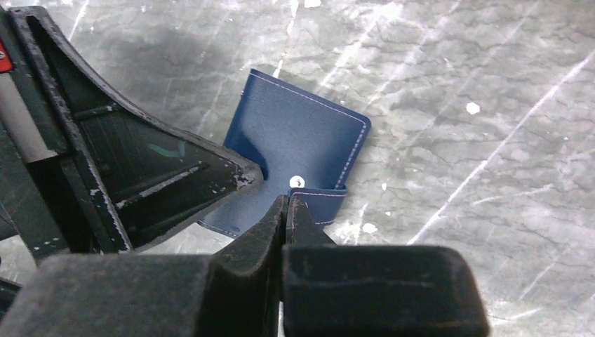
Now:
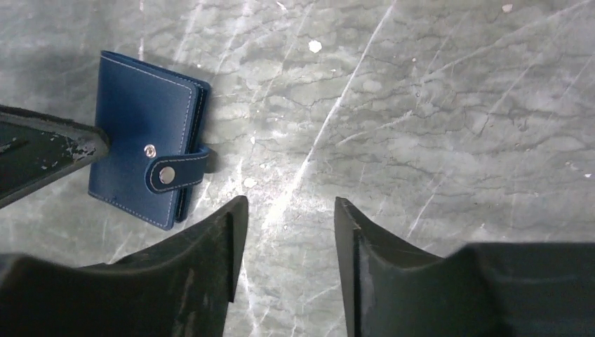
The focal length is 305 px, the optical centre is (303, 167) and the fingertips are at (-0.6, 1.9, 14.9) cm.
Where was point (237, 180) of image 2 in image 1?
[356, 224]
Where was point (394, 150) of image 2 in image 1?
[526, 217]
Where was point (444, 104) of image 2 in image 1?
[584, 183]
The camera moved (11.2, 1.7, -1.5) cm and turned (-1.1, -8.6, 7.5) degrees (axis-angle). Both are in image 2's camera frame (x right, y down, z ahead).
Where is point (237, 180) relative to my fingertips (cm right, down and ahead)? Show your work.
Match in image 1: (356, 224)
Lens distortion: small
With the camera's turn undone = (356, 224) rotated by (1.1, 8.6, -7.5) degrees = (411, 209)
Shift in x = 411 - 237 = 174 px
Pixels from centre = 411 - 303 = 108 px
Depth = (focal length * move right - pixels from centre * move ahead) / shift = (305 * 11.2 - 108 * (-1.5)) / 174 = (3416 - (-162)) / 174 = 3578 / 174 = 20.6 cm
Right of the camera = (x - centre x) * depth / focal length = (237 - 303) * 20.6 / 305 = -4.5 cm
Down from the camera = (y - centre y) * depth / focal length = (180 - 167) * 20.6 / 305 = 0.9 cm
From the fingertips = (right, down, depth) - fingertips = (-4.5, 0.9, 20.6) - (-0.6, 1.9, 14.9) = (-3.9, -1.0, 5.7) cm
Between the fingers? no
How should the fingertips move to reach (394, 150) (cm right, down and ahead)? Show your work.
Match in image 1: (526, 217)
Lens distortion: small
With the camera's turn undone = (526, 217) rotated by (1.1, 8.6, -7.5) degrees = (610, 181)
Shift in x = 610 - 394 = 216 px
Pixels from centre = 610 - 303 = 307 px
Depth = (focal length * move right - pixels from centre * move ahead) / shift = (305 * 11.2 - 307 * (-1.5)) / 216 = (3416 - (-460.5)) / 216 = 3876.5 / 216 = 17.9 cm
Right of the camera = (x - centre x) * depth / focal length = (394 - 303) * 17.9 / 305 = 5.3 cm
Down from the camera = (y - centre y) * depth / focal length = (150 - 167) * 17.9 / 305 = -1.0 cm
From the fingertips = (right, down, depth) - fingertips = (5.3, -1.0, 17.9) - (-0.6, 1.9, 14.9) = (5.9, -2.9, 3.0) cm
Between the fingers? no
